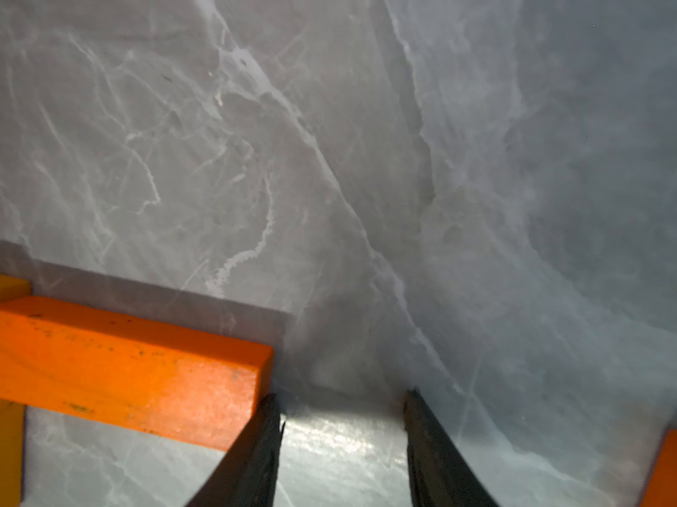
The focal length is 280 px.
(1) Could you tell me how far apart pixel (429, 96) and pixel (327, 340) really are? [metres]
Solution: It comes to 0.081 m.
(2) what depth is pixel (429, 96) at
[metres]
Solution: Looks like 0.087 m.
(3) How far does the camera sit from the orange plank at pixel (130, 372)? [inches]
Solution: The camera is 3.6 in from the orange plank at pixel (130, 372).
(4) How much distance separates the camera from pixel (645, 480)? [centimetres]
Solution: Its depth is about 9.6 cm.
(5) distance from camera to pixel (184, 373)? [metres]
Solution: I'd say 0.091 m.
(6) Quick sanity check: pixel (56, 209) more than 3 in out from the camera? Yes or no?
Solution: Yes
